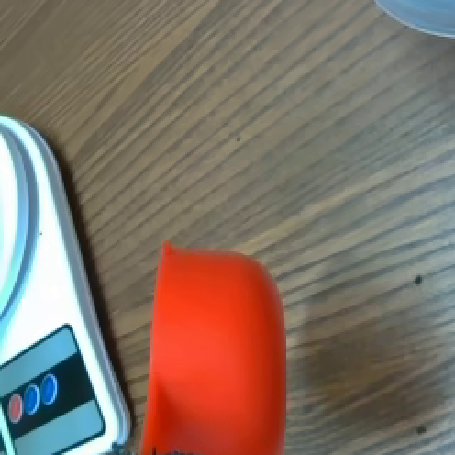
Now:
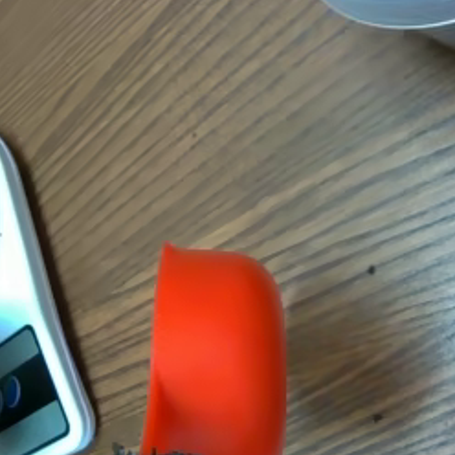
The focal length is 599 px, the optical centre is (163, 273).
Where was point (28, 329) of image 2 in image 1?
[67, 327]
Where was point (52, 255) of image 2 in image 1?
[91, 255]
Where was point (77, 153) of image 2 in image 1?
[119, 154]
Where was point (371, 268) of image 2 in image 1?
[418, 278]
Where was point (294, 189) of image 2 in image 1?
[340, 196]
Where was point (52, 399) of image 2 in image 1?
[89, 397]
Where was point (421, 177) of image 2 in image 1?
out of view
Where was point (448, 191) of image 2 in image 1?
out of view
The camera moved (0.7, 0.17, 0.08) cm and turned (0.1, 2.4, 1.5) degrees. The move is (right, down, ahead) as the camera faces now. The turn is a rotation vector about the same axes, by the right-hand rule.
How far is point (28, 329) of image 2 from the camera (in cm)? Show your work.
In image 1: (67, 327)
Lens distortion: small
With the camera's turn undone = (67, 327) rotated by (-0.1, -2.4, -1.5) degrees = (43, 331)
Shift in x = 43 - 28 = 15 px
Pixels from centre = 43 - 163 = -120 px
Depth = (focal length * move right - pixels from centre * move ahead) / shift = (599 * 0.7 - (-120) * 0.08) / 15 = (419.3 - (-9.6)) / 15 = 428.9 / 15 = 28.6 cm
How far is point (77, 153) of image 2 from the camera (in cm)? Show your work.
In image 1: (119, 154)
Lens distortion: small
With the camera's turn undone = (119, 154) rotated by (-0.1, -2.4, -1.5) degrees = (91, 156)
Shift in x = 91 - 77 = 14 px
Pixels from centre = 91 - 163 = -72 px
Depth = (focal length * move right - pixels from centre * move ahead) / shift = (599 * 0.7 - (-72) * 0.08) / 14 = (419.3 - (-5.76)) / 14 = 425.06 / 14 = 30.4 cm
